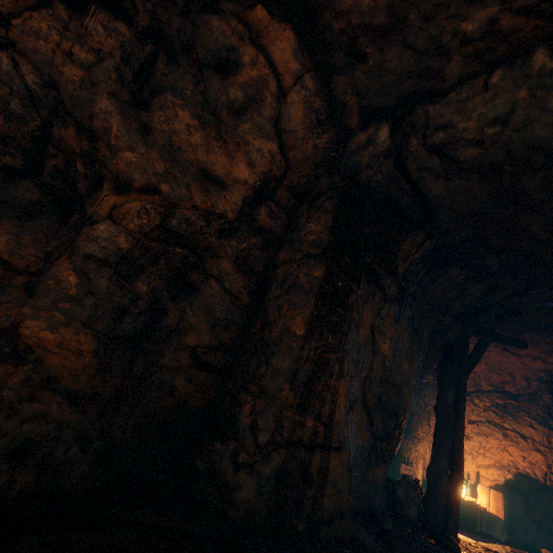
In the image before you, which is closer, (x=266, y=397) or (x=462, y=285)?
(x=266, y=397)

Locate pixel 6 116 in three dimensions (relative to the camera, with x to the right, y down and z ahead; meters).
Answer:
(-3.05, -1.81, 3.12)

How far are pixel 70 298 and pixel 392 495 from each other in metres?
6.64

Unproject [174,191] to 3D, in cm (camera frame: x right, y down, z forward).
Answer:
(-121, -101, 329)

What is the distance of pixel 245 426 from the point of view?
9.89ft

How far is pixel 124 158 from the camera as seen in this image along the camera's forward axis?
3.02 meters

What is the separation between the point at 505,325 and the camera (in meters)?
6.62

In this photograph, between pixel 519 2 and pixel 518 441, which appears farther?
pixel 518 441

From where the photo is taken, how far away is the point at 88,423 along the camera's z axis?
245cm

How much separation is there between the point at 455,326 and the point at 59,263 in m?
7.07

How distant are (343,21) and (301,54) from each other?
0.57m

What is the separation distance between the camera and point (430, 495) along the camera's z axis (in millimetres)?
5191

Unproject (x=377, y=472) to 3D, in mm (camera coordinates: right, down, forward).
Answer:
(1849, 3594, 5078)

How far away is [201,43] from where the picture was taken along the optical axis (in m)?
3.37

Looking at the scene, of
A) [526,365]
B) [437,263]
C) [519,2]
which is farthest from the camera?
[526,365]

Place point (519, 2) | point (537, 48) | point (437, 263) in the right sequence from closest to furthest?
point (519, 2) < point (537, 48) < point (437, 263)

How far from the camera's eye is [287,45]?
338 centimetres

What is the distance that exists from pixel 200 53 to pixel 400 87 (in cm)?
260

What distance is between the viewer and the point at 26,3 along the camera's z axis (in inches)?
110

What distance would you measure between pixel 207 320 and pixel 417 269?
13.4ft

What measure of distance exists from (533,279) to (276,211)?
4.59 meters

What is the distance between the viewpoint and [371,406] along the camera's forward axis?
4680mm

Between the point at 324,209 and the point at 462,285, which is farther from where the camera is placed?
the point at 462,285
